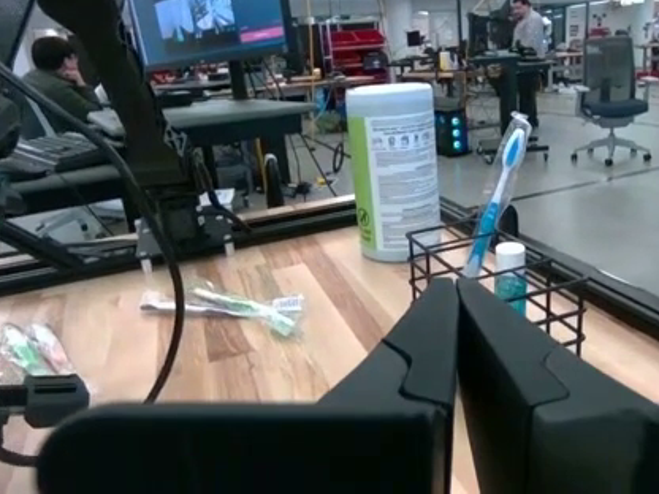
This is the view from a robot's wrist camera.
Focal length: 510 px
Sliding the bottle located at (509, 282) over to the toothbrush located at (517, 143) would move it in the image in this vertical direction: up.
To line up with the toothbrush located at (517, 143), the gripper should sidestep right.
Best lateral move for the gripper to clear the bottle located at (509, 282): left.
